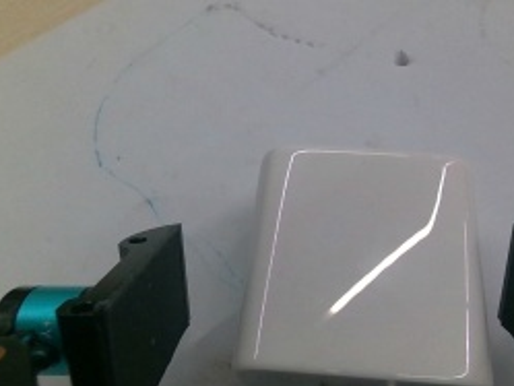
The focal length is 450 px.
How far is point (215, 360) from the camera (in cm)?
10.3
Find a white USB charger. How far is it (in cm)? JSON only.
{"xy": [364, 310], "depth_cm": 8.1}
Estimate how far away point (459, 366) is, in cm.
7.6
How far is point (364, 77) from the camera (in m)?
0.141
